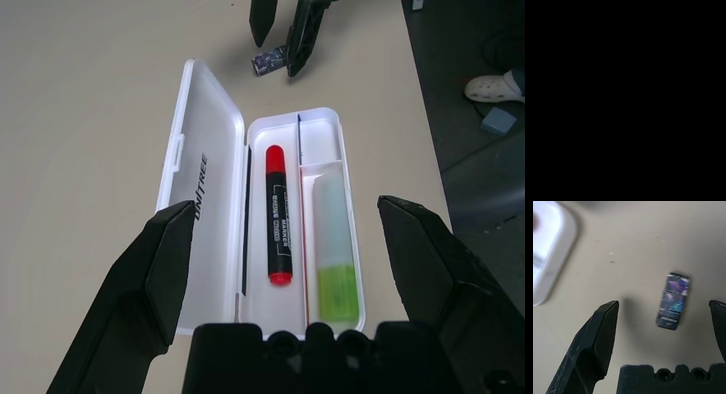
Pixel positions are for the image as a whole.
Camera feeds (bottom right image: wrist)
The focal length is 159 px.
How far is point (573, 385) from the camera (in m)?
0.065
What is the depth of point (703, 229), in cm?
12.0
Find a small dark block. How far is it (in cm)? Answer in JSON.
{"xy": [673, 301], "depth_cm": 11.6}
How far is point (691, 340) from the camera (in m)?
0.132
